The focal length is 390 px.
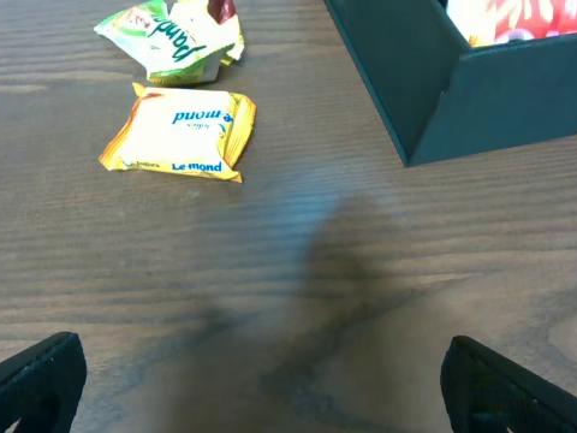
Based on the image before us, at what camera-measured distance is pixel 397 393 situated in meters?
0.172

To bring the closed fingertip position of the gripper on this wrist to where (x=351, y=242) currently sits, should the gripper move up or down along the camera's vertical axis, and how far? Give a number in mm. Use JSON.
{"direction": "up", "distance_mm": 20}

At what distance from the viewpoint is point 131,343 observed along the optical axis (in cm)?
17.8

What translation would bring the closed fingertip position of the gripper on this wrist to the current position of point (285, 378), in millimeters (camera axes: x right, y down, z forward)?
(6, 38, 79)

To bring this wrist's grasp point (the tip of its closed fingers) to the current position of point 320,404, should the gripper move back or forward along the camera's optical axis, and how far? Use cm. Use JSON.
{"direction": "forward", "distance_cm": 7.4}

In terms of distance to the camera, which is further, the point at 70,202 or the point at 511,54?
the point at 70,202

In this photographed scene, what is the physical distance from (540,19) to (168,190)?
0.768 ft

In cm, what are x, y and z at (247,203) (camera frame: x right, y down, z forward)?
(-2.4, -0.7, 22.0)

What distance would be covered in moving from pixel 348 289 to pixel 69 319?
0.138 m

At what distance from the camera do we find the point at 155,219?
0.697ft

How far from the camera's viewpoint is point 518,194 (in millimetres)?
228

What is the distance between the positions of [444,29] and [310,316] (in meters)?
0.143

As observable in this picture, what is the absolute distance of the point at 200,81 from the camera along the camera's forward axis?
0.249m

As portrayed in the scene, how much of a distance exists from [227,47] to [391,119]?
114 millimetres

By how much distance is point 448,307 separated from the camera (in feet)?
0.634

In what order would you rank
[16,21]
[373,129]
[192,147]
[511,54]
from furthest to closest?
[16,21] → [373,129] → [192,147] → [511,54]

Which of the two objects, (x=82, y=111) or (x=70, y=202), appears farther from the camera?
(x=82, y=111)

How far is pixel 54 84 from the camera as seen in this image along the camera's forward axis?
0.872ft

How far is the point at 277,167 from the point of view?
233mm

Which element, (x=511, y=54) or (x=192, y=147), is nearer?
(x=511, y=54)

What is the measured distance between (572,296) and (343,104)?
0.540ft

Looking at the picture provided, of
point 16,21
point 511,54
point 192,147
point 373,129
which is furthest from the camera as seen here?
point 16,21

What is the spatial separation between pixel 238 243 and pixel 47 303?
101 mm

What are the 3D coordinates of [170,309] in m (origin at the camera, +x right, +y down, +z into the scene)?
(-0.058, 0.046, 0.188)

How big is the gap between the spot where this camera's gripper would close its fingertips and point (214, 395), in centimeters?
9.0

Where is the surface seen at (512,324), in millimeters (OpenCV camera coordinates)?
(105, 51, 190)

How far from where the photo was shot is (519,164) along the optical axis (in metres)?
0.239
